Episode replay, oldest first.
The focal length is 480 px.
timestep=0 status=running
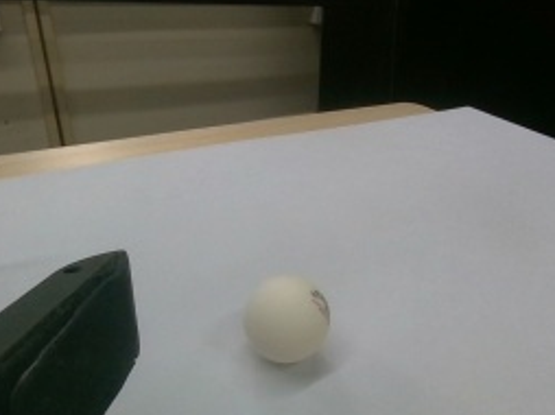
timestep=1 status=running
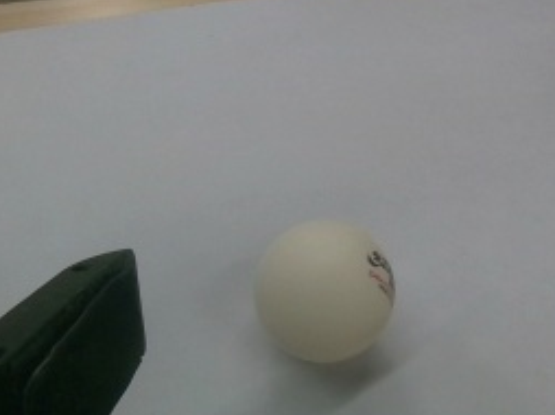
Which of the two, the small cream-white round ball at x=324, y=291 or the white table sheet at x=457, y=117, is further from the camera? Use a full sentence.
Measured from the camera, the farther of the small cream-white round ball at x=324, y=291 and the white table sheet at x=457, y=117 is the white table sheet.
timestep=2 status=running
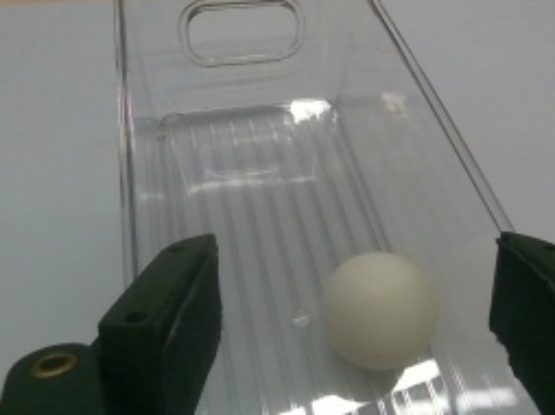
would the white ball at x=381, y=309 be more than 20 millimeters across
Yes
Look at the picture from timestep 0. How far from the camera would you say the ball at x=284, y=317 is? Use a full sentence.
The camera sees the ball at x=284, y=317 at a depth of 204 millimeters.
